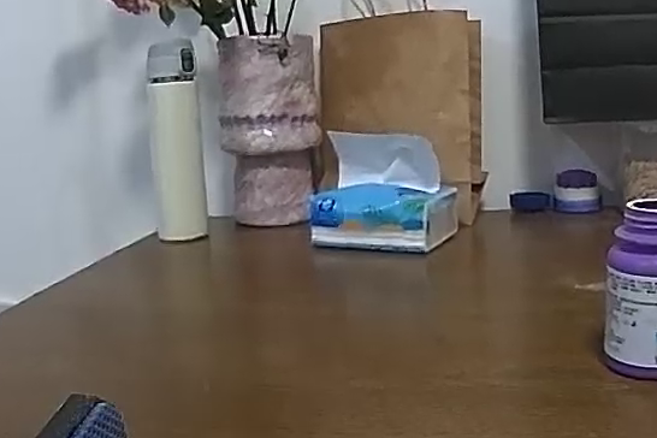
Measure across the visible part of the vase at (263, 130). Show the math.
Physical size: about 12.3 cm
Endpoints: (220, 131), (319, 129)
Apparent size = sqrt((319 - 220)^2 + (131 - 129)^2) = 99 px
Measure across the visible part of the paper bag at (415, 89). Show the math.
Physical size: about 20.6 cm
Endpoints: (321, 92), (480, 87)
Apparent size = sqrt((480 - 321)^2 + (92 - 87)^2) = 159 px
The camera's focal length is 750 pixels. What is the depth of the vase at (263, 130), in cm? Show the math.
Distance from the camera = focal length * physical size / apparent size = 750 * 12.3 / 99 = 93.2 cm
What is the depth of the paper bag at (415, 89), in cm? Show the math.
Distance from the camera = focal length * physical size / apparent size = 750 * 20.6 / 159 = 97.2 cm
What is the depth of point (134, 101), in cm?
100.2
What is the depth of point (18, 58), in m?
1.003
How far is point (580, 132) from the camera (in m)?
0.972
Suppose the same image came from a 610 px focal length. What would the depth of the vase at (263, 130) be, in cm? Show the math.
Distance from the camera = focal length * physical size / apparent size = 610 * 12.3 / 99 = 75.8 cm
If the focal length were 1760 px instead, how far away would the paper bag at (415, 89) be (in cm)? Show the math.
Distance from the camera = focal length * physical size / apparent size = 1760 * 20.6 / 159 = 228.0 cm
